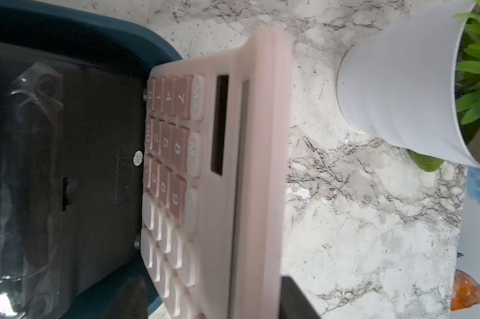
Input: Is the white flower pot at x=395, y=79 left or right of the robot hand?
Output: Right.
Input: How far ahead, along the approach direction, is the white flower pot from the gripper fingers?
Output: Approx. 17.5 centimetres.
